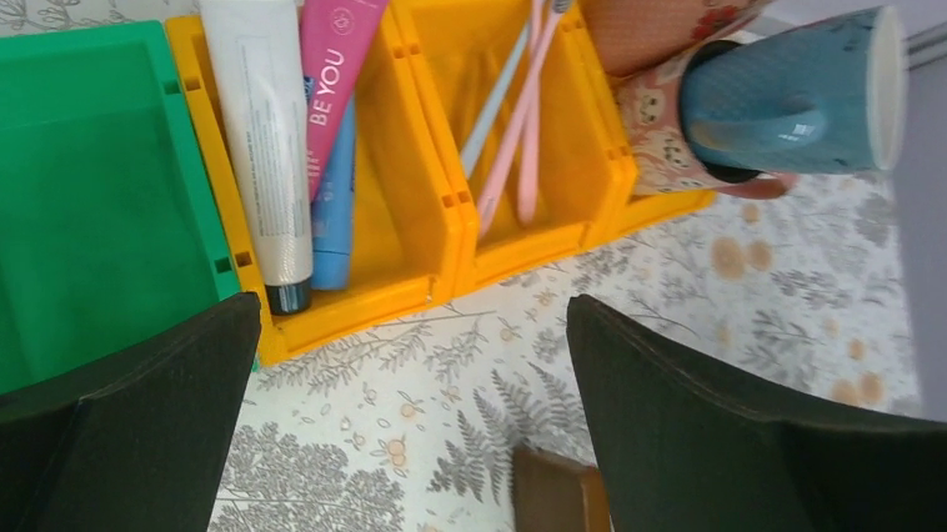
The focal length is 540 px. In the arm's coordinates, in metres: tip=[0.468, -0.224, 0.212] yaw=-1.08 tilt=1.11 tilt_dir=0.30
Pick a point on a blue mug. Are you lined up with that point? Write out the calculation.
Blue mug: pixel (792, 101)
Spot straight below the gripper: (312, 326)
Error right in the image ≈ 0.203 m
Error up in the image ≈ 0.107 m
Image right, in the arm's axes = (cos(yaw), sin(yaw)) = (cos(-1.08), sin(-1.08)) = (0.471, -0.882)
Image up, in the arm's axes = (-sin(yaw), cos(yaw)) = (0.882, 0.471)
Move = error right * image right + error up * image up = 0.203 * (0.471, -0.882) + 0.107 * (0.882, 0.471) = (0.190, -0.129) m
Target = tip + move = (0.468, -0.224) + (0.190, -0.129) = (0.658, -0.353) m
Length of the move = sqrt(0.190^2 + (-0.129)^2) = 0.230 m
Lined up (within 0.02 m)? 0.230 >= 0.02, so no
